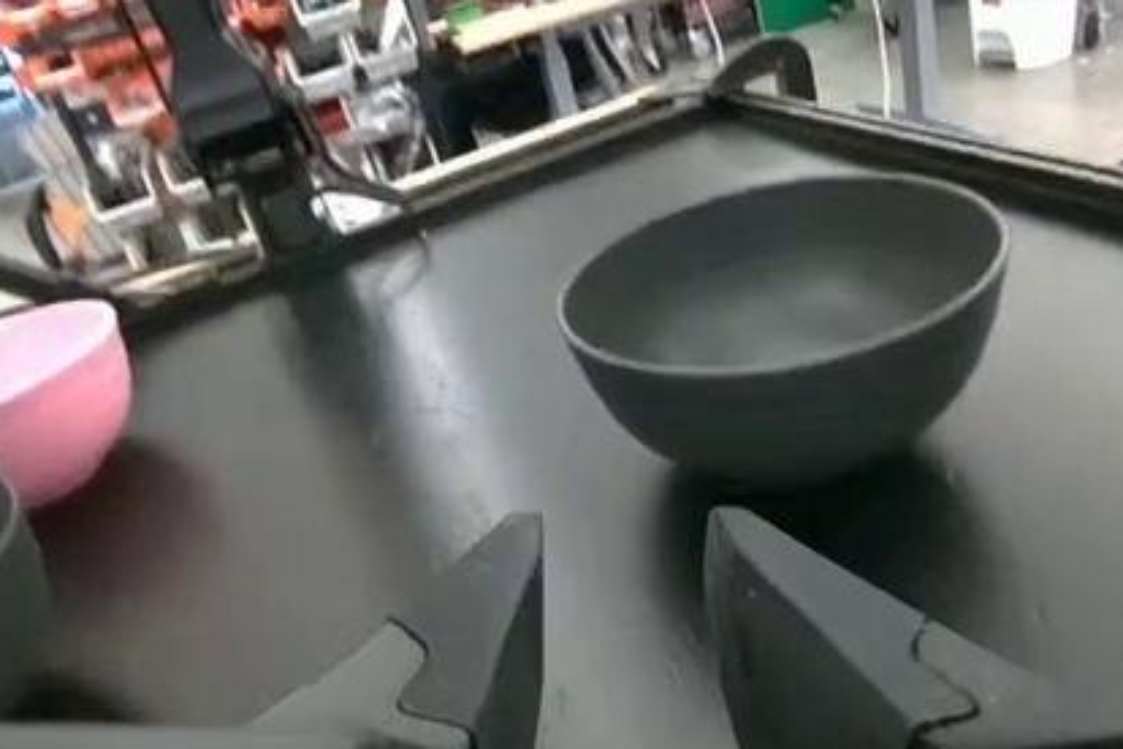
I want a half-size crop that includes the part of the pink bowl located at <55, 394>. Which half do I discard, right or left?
right
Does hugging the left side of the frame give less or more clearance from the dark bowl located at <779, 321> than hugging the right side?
more
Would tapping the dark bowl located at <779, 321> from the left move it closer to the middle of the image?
no
